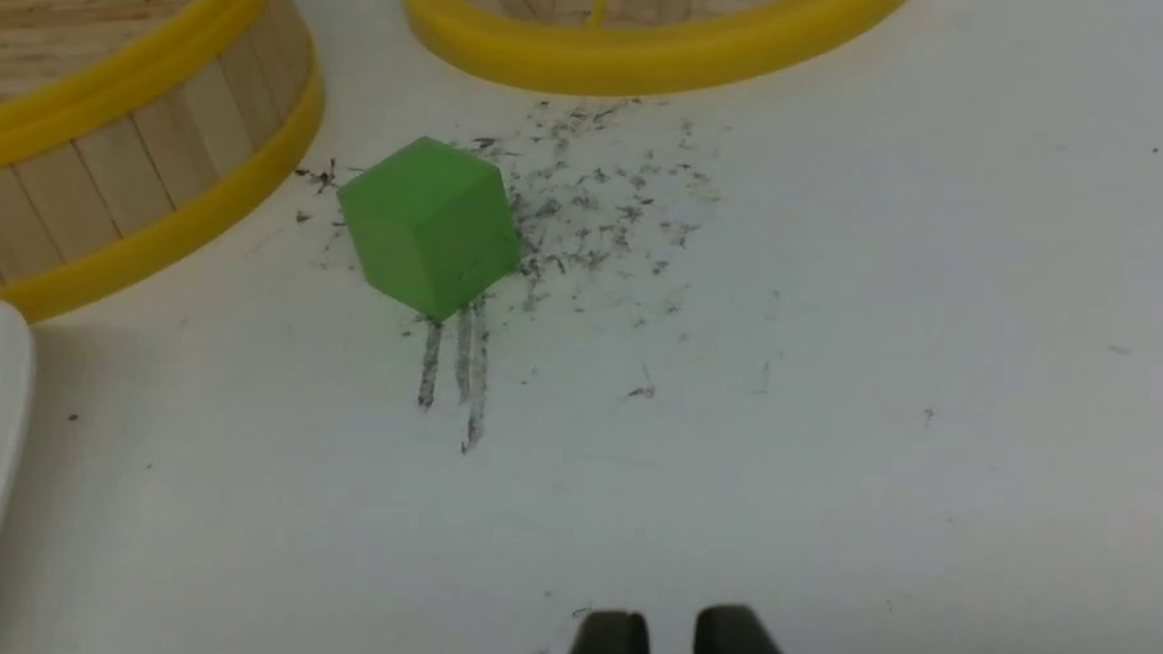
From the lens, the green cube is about 0.318 metres away.
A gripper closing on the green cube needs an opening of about 0.049 metres.
